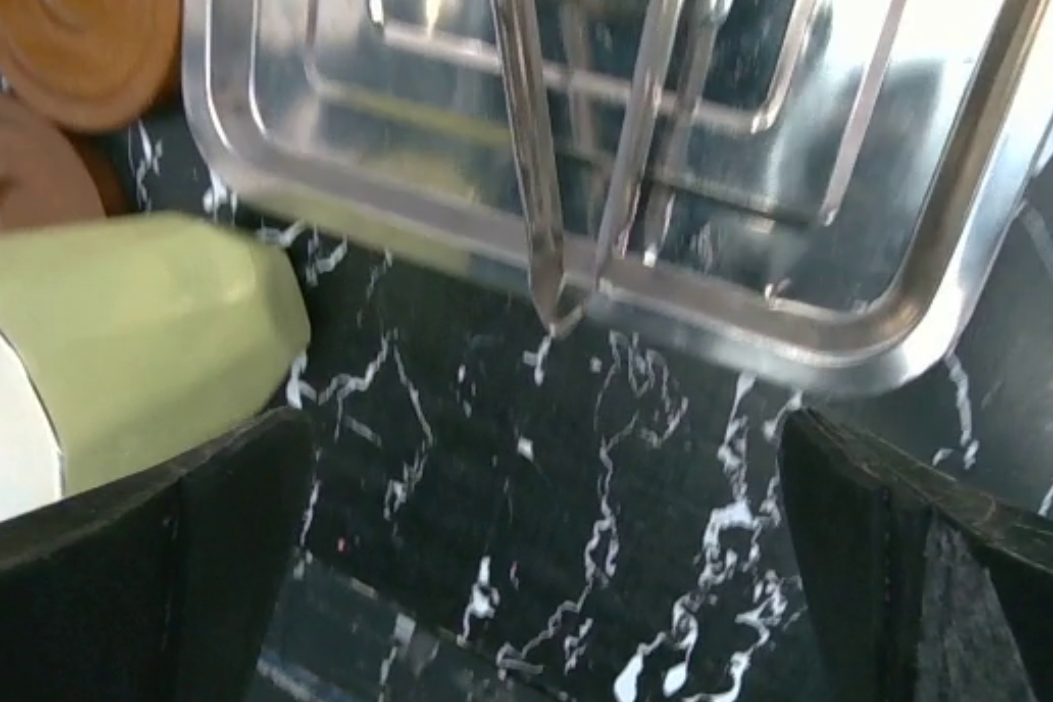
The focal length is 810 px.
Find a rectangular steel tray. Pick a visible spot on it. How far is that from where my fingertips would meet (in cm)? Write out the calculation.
Where the fingertips would meet: at (545, 422), depth ≈ 14.9 cm
Rectangular steel tray: at (707, 90), depth ≈ 22.3 cm
Forward = object depth - fingertip depth = 22.3 - 14.9 = 7.4 cm
Right of the fingertips ≈ 4.1 cm
Down from the fingertips ≈ -8.4 cm
Straight-line distance = sqrt(forward^2 + right^2 + down^2) = sqrt(7.4^2 + 4.1^2 + (-8.4)^2) = 11.9 cm
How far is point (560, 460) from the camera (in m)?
0.278
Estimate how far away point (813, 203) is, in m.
0.222
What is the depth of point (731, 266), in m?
0.236
